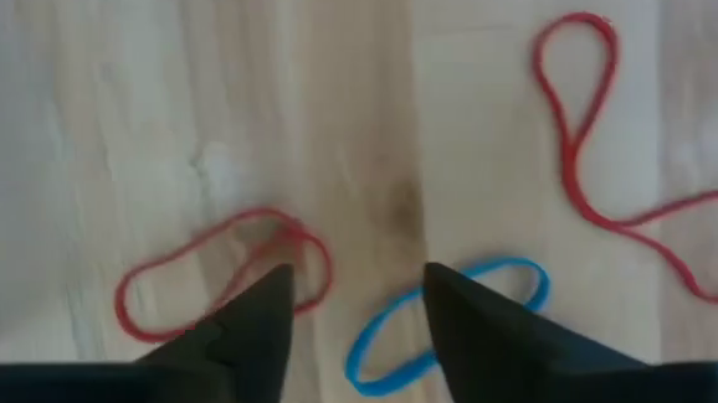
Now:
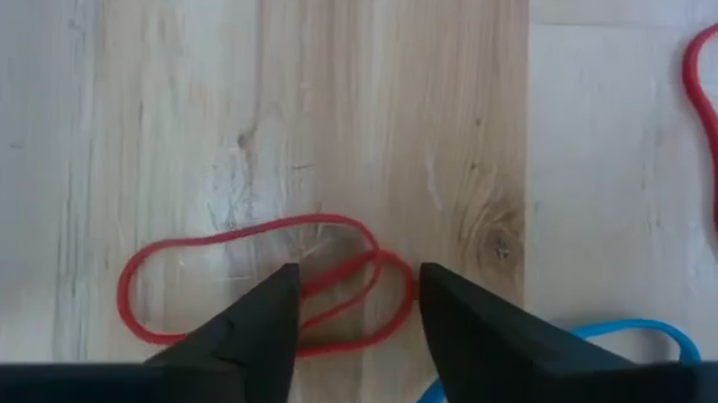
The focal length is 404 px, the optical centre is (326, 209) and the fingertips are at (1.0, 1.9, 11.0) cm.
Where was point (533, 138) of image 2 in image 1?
[422, 134]
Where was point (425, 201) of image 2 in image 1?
[343, 189]
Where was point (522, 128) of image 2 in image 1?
[412, 127]
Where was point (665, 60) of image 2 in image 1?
[519, 55]
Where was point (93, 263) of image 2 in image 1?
[94, 273]
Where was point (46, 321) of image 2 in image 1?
[65, 327]
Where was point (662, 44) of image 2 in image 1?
[517, 40]
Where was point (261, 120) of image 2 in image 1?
[206, 145]
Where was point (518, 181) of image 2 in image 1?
[415, 165]
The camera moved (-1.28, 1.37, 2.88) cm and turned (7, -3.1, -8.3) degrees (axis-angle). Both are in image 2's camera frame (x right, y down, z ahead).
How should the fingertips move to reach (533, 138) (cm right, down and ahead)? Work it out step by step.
Same point in image 1: (422, 134)
Lens distortion: small
Without the rotation = (422, 134) rotated by (-7, 3.1, 8.3) degrees = (450, 199)
Parallax in x = 450 − 533 = -83 px
Pixels from centre = 450 − 326 = 124 px
Depth = (focal length × move right − pixels from centre × move ahead) ÷ parallax = (404 × (-1.28) − 124 × 2.88) ÷ (-83) = (-517.12 − 357.12) ÷ (-83) = -874.24 ÷ (-83) = 10.5 cm
Right of the camera = (x − centre x) × depth ÷ focal length = (533 − 326) × 10.5 ÷ 404 = 5.4 cm
Down from the camera = (y − centre y) × depth ÷ focal length = (138 − 209) × 10.5 ÷ 404 = -1.8 cm
Offset = (right, down, depth) − fingertips = (5.4, -1.8, 10.5) − (1.0, 1.9, 11.0) = (4.4, -3.7, -0.5) cm
Between the fingers? no
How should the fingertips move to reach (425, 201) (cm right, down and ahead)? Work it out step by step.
Same point in image 1: (343, 189)
Lens distortion: small
Without the rotation = (343, 189) rotated by (-7, 3.1, 8.3) degrees = (364, 243)
Parallax in x = 364 − 425 = -61 px
Pixels from centre = 364 − 326 = 38 px
Depth = (focal length × move right − pixels from centre × move ahead) ÷ parallax = (404 × (-1.28) − 38 × 2.88) ÷ (-61) = (-517.12 − 109.44) ÷ (-61) = -626.56 ÷ (-61) = 10.3 cm
Right of the camera = (x − centre x) × depth ÷ focal length = (425 − 326) × 10.3 ÷ 404 = 2.5 cm
Down from the camera = (y − centre y) × depth ÷ focal length = (201 − 209) × 10.3 ÷ 404 = -0.2 cm
Offset = (right, down, depth) − fingertips = (2.5, -0.2, 10.3) − (1.0, 1.9, 11.0) = (1.5, -2.1, -0.7) cm
Between the fingers? no
